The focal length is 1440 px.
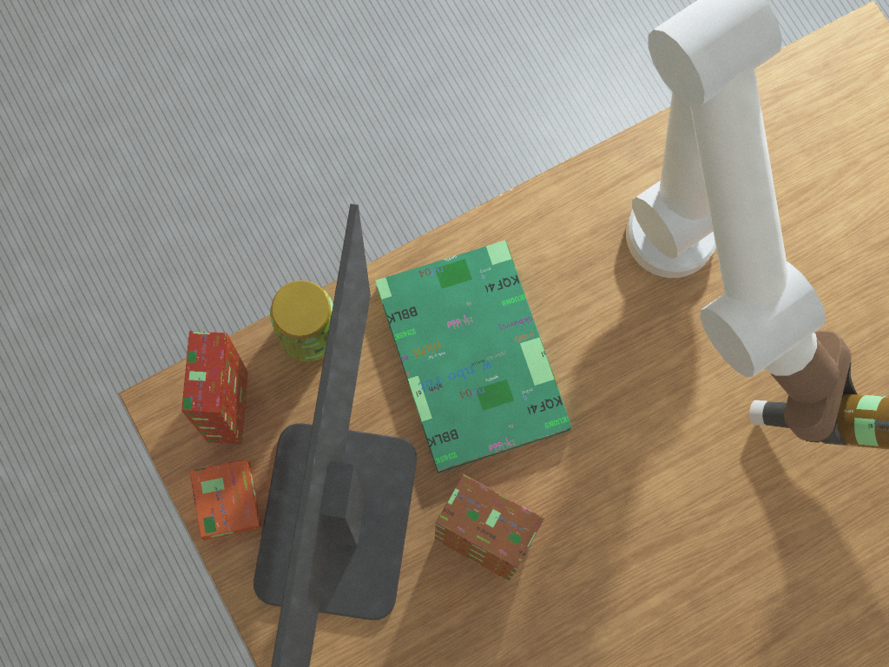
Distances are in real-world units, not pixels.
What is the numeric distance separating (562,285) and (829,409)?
0.383 meters

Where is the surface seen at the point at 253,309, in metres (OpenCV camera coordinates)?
(-0.337, -0.042, 2.544)

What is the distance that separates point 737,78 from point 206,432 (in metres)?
0.735

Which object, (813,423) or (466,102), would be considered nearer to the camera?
(813,423)

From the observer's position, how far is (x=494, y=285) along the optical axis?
1783 mm

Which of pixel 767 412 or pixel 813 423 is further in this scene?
pixel 767 412

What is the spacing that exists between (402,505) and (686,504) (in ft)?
1.126

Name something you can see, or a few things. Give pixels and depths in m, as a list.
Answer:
- monitor (334,491): 1.458 m

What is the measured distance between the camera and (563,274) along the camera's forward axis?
5.942 feet

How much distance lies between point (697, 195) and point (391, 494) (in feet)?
1.654

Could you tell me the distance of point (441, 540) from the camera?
1.697 m

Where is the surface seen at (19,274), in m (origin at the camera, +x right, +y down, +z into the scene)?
(-0.754, -0.106, 2.555)

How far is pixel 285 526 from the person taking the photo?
1718 mm

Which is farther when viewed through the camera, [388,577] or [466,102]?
[466,102]

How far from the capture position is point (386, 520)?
172.1 centimetres

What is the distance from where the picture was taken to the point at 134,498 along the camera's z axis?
8.066ft

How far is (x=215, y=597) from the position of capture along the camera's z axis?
241.9 centimetres

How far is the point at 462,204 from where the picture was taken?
2598 millimetres
